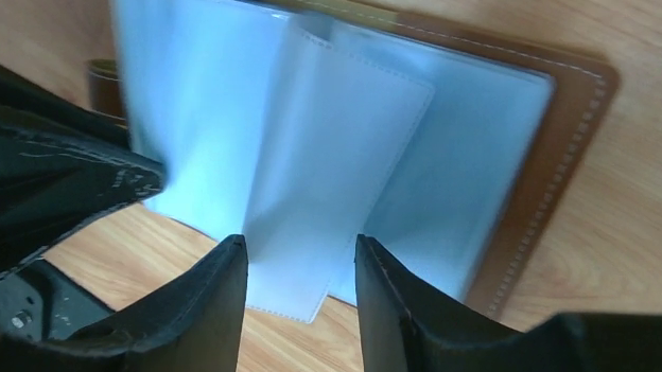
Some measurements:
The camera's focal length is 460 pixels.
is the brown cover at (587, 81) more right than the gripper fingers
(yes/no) Yes
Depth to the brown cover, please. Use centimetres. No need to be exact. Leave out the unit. 12
